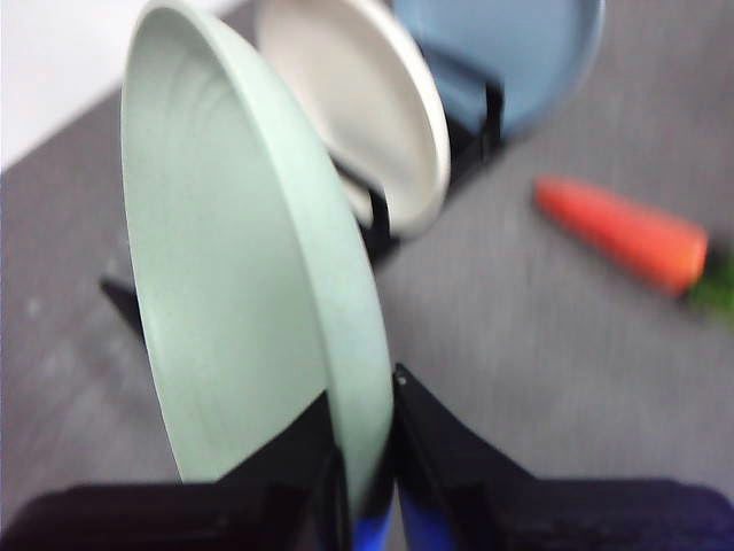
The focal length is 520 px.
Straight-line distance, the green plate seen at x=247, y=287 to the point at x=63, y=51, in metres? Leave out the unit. 0.548
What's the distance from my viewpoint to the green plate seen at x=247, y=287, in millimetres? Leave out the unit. 185
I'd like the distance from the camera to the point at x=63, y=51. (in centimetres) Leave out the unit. 57.1
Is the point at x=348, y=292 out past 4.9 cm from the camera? Yes.
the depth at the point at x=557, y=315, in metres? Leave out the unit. 0.400
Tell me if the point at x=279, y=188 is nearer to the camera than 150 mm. Yes.
